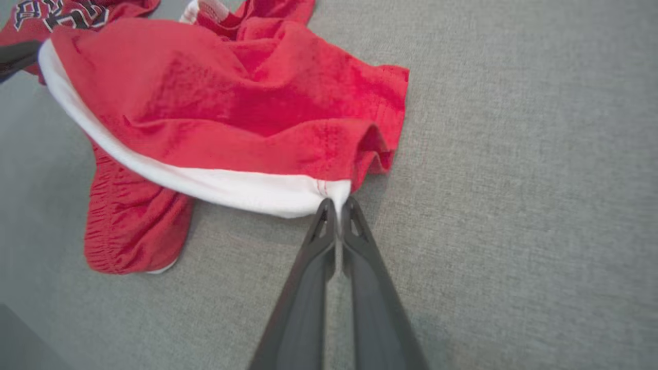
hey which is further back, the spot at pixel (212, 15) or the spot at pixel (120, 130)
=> spot at pixel (212, 15)
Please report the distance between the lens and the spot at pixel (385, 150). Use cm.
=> 14.5
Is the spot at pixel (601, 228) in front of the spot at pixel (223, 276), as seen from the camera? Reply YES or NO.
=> YES.
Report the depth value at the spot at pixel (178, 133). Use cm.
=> 12.9
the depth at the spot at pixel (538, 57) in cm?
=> 16.3
